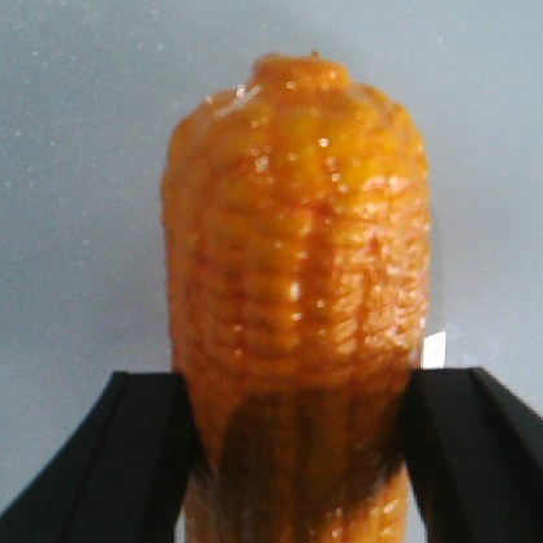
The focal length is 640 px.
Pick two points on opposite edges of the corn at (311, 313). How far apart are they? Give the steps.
Physical span ≈ 4.1 cm
Edge pixels: (171, 313), (425, 313)
Apparent span = 425 − 171 = 254 px
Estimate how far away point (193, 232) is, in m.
0.094
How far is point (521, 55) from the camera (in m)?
0.128
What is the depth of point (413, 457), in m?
0.103
